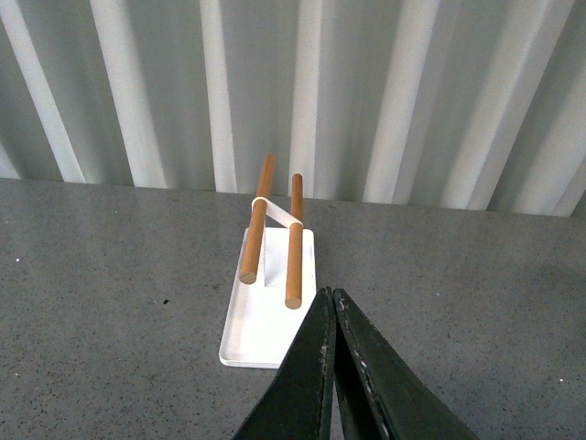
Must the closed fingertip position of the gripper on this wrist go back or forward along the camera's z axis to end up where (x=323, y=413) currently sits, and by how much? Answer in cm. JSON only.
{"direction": "back", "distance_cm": 4.3}

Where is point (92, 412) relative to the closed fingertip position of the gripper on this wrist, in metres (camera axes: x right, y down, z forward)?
(-0.196, 0.153, 0.236)

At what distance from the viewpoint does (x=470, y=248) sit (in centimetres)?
59.1

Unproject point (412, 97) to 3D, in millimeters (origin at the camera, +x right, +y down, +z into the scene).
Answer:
(188, -201, 571)

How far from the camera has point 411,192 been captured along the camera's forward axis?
2.312 feet

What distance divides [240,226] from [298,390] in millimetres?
551

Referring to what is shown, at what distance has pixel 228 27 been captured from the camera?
524mm

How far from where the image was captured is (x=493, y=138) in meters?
0.607

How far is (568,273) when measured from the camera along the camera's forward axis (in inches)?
21.85

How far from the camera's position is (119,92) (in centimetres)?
59.0

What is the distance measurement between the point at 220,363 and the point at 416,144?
18.66 inches

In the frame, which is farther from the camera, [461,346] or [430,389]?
[461,346]

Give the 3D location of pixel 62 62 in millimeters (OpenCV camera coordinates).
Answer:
(-372, -263, 585)

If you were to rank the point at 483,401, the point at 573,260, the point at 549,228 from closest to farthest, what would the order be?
1. the point at 483,401
2. the point at 573,260
3. the point at 549,228

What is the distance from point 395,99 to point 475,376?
1.351 feet

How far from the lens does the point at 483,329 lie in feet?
1.474

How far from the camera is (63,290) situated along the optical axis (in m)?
0.466

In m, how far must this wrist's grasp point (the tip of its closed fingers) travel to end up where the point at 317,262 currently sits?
0.441

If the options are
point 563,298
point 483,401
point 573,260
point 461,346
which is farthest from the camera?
point 573,260

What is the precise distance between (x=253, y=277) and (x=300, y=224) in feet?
0.419

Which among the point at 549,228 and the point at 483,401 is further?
the point at 549,228

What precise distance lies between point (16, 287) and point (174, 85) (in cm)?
38.3

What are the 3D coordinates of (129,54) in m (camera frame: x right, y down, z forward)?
(-0.249, -0.261, 0.554)

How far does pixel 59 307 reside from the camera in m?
0.441

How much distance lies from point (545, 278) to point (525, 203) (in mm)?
213

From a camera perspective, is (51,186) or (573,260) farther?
(51,186)

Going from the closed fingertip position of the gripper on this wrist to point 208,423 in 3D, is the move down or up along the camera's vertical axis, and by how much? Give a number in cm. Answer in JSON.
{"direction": "down", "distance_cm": 16.0}
